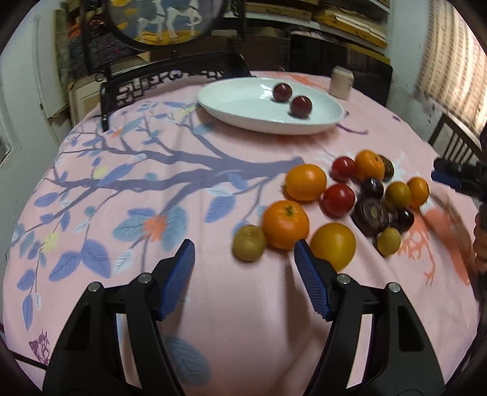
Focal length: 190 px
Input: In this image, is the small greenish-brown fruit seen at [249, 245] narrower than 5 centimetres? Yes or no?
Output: yes
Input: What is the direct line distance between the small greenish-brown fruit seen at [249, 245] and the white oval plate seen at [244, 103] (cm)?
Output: 28.2 centimetres
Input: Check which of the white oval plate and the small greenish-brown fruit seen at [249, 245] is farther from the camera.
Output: the white oval plate
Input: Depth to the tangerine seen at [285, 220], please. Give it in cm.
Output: 12.9 centimetres
